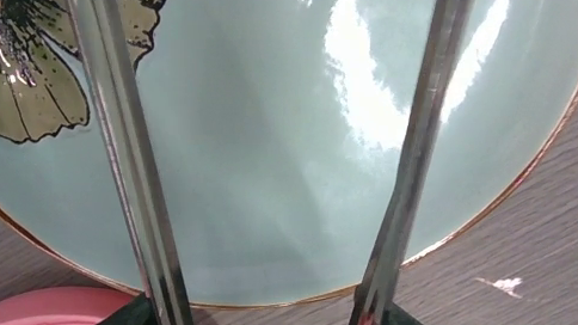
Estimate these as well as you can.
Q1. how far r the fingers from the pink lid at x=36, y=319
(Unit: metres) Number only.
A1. 0.087

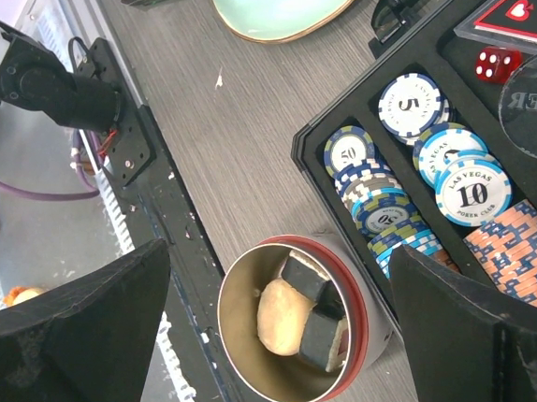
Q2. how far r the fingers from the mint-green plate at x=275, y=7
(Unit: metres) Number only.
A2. 0.286

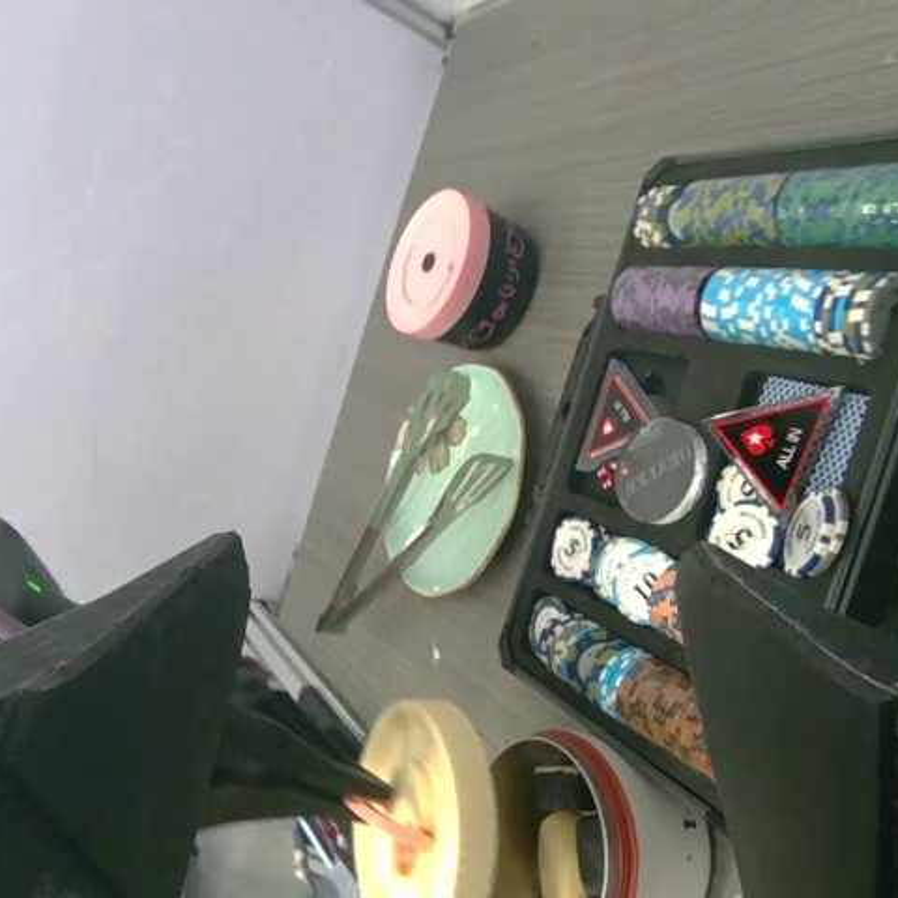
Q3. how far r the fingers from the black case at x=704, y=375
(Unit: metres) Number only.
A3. 0.316

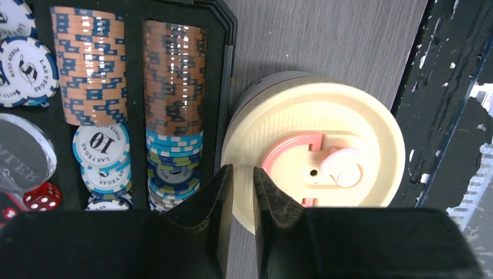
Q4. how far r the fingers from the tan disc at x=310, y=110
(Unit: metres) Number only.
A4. 0.054

